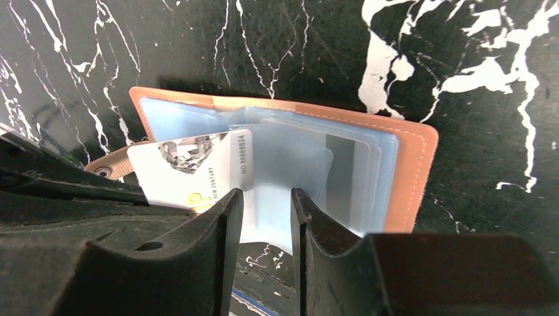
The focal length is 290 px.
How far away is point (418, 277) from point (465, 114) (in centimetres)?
8.8

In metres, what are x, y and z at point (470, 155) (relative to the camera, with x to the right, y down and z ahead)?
(0.071, -0.002, 0.105)

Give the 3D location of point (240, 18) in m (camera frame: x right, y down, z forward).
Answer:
(-0.016, -0.059, 0.118)

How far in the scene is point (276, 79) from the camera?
12.6 centimetres

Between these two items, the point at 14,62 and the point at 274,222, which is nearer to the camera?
the point at 274,222

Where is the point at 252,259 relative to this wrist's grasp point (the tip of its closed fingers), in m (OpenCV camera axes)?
(-0.015, 0.063, 0.083)

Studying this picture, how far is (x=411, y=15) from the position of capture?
0.090 m

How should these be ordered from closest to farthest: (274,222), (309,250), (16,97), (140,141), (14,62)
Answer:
(309,250) < (274,222) < (140,141) < (14,62) < (16,97)

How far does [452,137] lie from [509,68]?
2.8cm

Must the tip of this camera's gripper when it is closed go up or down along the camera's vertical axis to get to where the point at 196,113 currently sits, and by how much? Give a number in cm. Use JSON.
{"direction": "up", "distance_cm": 4.3}

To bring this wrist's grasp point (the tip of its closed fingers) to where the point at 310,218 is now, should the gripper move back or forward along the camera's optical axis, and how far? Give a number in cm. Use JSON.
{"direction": "back", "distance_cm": 5.0}

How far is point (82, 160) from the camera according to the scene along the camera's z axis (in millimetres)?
283

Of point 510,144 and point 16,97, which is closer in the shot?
point 510,144

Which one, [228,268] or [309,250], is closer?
[309,250]

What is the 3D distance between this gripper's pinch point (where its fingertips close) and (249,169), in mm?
16

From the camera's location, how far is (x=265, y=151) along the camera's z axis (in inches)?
5.58

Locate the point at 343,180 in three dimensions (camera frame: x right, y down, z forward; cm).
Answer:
(2.9, 0.9, 13.0)

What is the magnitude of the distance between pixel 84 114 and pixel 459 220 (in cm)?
26.6

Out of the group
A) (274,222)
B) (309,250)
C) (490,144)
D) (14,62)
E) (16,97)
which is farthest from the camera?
(16,97)

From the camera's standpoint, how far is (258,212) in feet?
0.565

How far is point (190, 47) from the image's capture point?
0.454 ft

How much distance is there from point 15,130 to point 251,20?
36.2 cm

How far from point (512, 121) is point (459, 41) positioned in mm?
32

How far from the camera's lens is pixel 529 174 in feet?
0.326

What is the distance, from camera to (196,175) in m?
0.140

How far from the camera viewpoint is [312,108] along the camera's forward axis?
123 millimetres

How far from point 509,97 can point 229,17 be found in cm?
10.7
